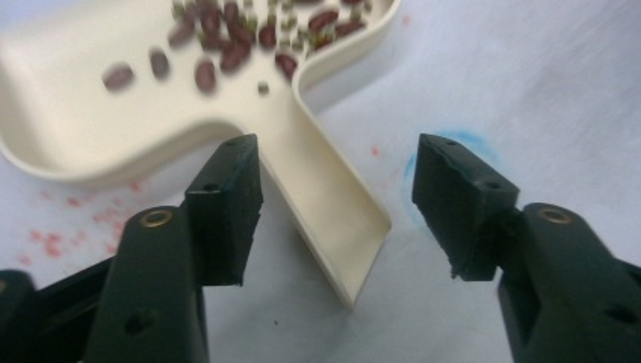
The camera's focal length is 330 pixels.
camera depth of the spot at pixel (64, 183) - 13.3cm.
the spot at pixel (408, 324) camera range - 11.6cm.
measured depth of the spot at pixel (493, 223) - 7.7cm.
